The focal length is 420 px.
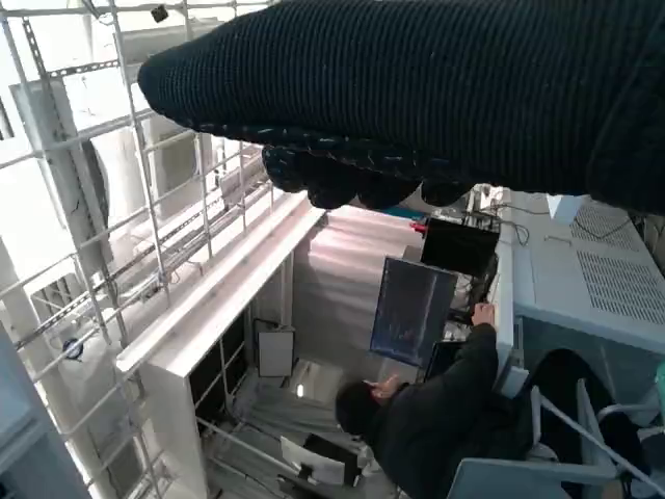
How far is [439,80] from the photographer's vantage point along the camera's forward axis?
2.42 inches

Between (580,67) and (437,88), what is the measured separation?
0.018 m

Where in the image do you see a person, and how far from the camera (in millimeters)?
[436,417], 1135 millimeters

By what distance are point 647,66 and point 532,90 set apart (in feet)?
0.041

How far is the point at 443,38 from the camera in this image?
6.1 cm

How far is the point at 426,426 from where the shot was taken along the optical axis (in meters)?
1.138

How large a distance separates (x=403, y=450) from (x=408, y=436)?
0.134ft

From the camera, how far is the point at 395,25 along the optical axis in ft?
0.207

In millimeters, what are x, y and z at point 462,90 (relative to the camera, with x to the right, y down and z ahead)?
(19, -23, 61)

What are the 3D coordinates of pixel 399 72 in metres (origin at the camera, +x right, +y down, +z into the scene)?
(0.010, -0.027, 0.063)

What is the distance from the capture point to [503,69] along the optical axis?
5.8 centimetres

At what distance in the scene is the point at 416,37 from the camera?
62mm

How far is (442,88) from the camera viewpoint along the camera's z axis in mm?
61

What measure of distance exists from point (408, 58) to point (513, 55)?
1.5 centimetres

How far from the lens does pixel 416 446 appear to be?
1.139 m
